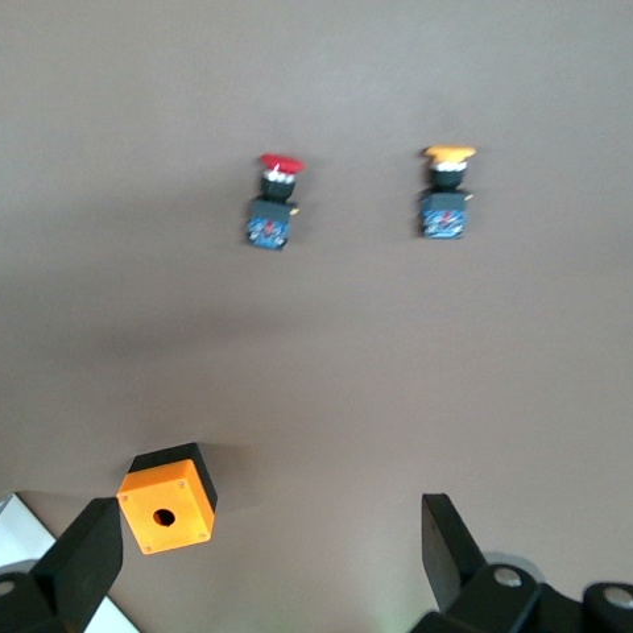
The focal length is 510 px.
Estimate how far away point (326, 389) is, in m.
0.526
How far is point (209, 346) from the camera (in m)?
0.507
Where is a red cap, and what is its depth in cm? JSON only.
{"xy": [289, 165], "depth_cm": 42.8}
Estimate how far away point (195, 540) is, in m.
0.509
